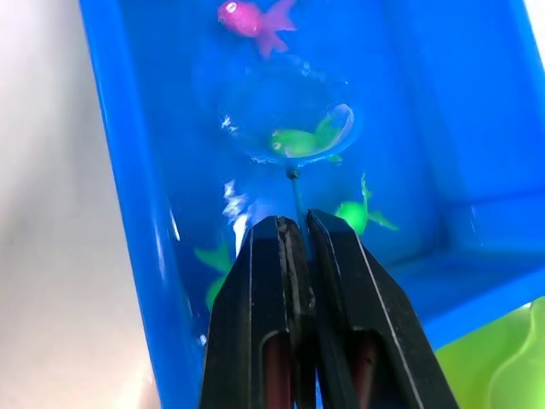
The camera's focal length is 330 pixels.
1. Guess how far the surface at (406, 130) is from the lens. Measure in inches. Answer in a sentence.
The surface at (406, 130) sits 7.7 inches from the camera.
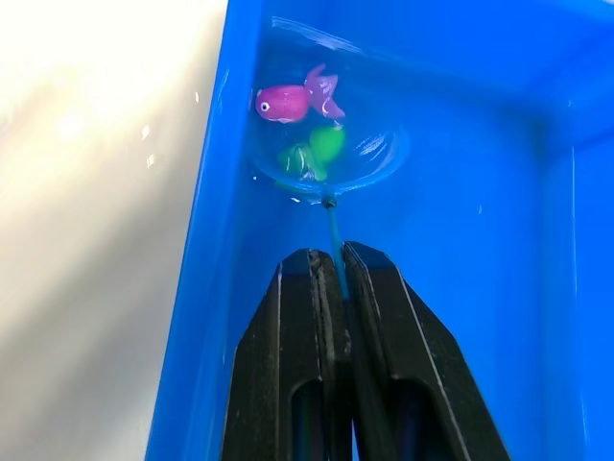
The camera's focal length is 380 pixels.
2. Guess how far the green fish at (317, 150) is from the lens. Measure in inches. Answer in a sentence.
The green fish at (317, 150) sits 6.5 inches from the camera.
